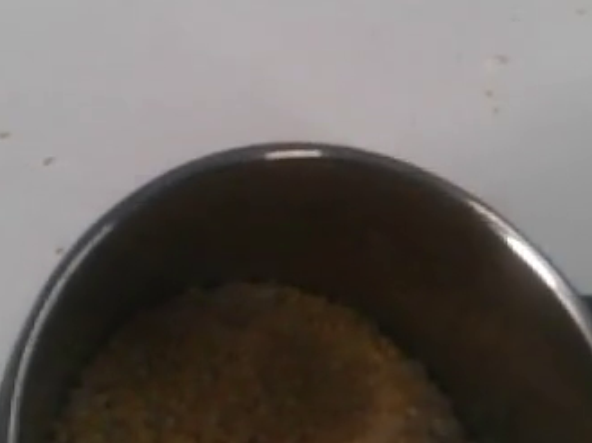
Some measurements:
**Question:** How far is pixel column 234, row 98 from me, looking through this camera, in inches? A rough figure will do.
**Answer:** approx. 8 inches

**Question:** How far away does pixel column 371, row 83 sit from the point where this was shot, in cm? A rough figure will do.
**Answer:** approx. 22 centimeters

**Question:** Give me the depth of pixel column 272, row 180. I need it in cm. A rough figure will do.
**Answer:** approx. 12 centimeters

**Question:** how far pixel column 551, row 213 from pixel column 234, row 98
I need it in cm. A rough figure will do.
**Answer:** approx. 8 centimeters

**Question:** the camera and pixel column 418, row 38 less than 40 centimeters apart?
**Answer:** yes

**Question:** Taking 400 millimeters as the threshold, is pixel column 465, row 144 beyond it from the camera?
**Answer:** no

